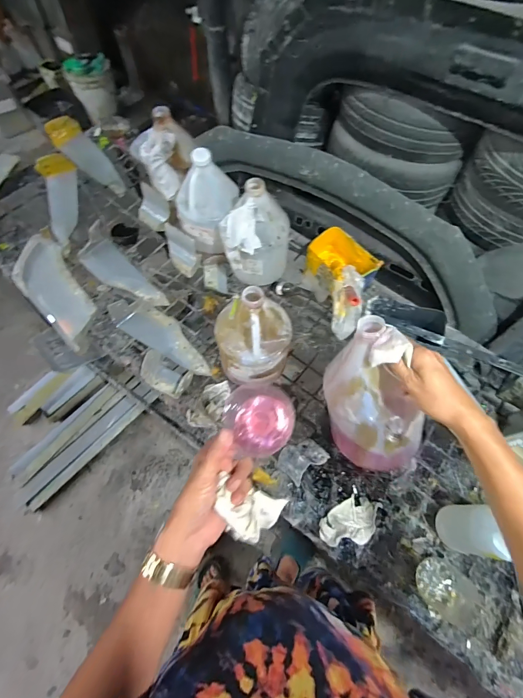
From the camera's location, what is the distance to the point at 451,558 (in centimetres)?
66.7

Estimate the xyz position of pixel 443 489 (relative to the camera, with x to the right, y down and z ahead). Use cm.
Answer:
(39.9, 30.3, 73.1)

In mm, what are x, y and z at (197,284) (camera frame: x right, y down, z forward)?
(-185, -191, 964)

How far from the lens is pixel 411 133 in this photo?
4.512 feet

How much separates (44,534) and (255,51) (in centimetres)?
246.0

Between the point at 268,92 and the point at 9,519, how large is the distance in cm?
212.8

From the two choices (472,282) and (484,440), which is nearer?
(484,440)

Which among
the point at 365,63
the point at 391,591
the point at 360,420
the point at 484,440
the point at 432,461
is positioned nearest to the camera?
the point at 484,440

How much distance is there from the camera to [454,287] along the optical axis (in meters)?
1.411

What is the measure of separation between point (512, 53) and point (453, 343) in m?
1.034

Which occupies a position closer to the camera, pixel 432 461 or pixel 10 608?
pixel 432 461

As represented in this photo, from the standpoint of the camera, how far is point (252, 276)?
0.874 metres

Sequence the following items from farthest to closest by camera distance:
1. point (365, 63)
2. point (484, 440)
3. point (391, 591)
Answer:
point (365, 63)
point (391, 591)
point (484, 440)

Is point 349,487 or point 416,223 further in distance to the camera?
point 416,223

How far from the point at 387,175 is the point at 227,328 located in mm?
1414

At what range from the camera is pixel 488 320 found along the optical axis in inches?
55.56

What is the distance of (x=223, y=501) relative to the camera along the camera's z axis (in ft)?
1.239

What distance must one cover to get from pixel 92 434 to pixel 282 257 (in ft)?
3.926

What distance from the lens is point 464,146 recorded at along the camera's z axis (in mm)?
1528

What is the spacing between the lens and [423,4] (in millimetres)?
1076

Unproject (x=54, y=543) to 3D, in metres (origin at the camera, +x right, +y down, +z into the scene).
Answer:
(-0.816, 0.763, 1.378)

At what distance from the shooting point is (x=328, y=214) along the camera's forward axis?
5.478 feet

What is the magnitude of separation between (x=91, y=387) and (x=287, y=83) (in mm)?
1638
